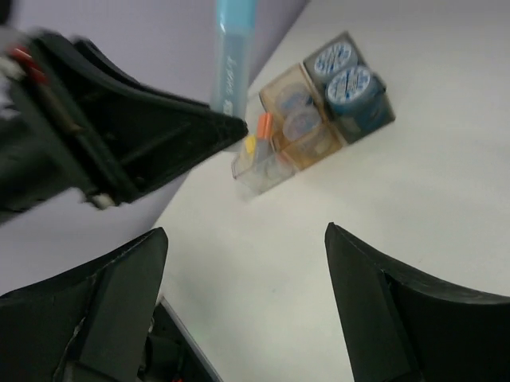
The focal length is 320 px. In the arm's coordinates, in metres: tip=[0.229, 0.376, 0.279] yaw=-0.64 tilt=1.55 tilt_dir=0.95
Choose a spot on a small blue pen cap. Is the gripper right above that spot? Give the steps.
Small blue pen cap: at (234, 13)
Spot straight below the gripper: (397, 340)
Offset right in the picture ≈ 0.025 m (measured in the arm's xy plane; from this camera angle, the point appears left of the landing spot)
Offset up in the picture ≈ 0.116 m
Picture right, in the arm's axes = (cos(yaw), sin(yaw)) = (cos(-0.64), sin(-0.64)) = (0.802, -0.597)
Picture up, in the arm's axes = (-sin(yaw), cos(yaw)) = (0.597, 0.802)
Move = offset right × picture right + offset up × picture up = 0.025 × (0.802, -0.597) + 0.116 × (0.597, 0.802) = (0.089, 0.078) m
Goal = tip + move = (0.229, 0.376) + (0.089, 0.078) = (0.318, 0.454) m
Distance to move = √(0.089² + 0.078²) = 0.118 m
Lined up (within 0.02 m)? 0.118 ≥ 0.02, so no
